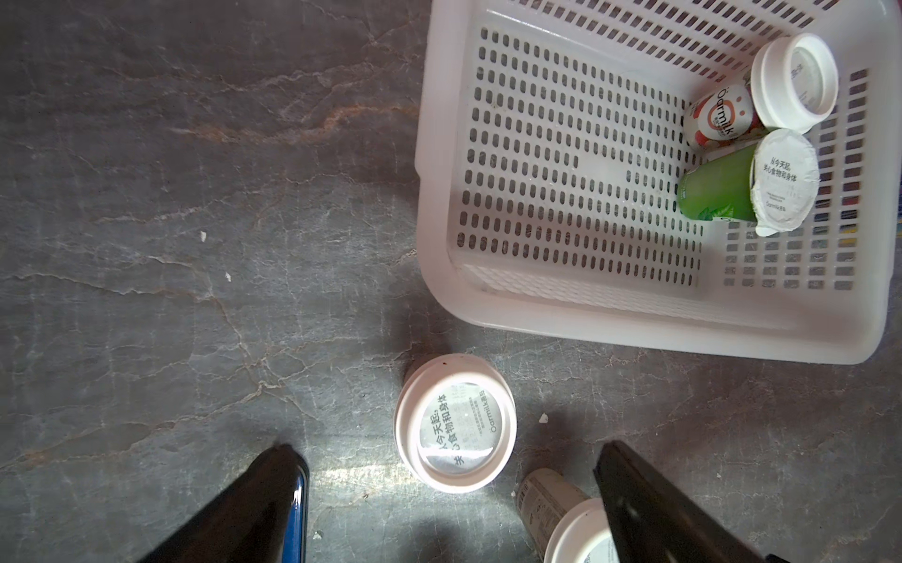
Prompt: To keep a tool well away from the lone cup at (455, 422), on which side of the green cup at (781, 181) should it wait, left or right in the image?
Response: right

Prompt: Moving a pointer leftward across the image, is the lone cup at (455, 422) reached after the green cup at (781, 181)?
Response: yes

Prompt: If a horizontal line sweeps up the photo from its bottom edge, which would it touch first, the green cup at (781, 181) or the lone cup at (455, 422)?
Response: the lone cup

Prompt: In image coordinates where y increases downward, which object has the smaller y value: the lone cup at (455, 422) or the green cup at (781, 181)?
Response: the green cup

